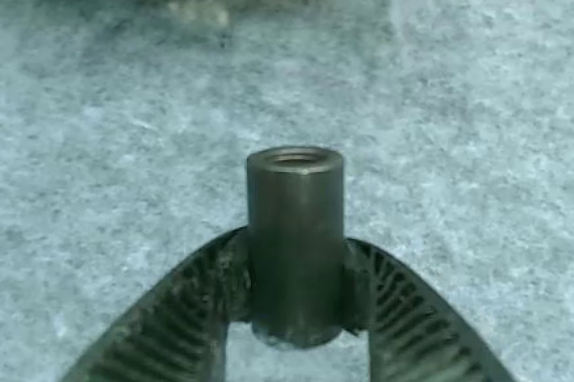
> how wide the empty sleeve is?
2 centimetres
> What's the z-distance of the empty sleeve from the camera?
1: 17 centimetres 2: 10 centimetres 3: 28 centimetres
2
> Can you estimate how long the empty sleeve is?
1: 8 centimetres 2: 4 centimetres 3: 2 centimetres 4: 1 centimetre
2
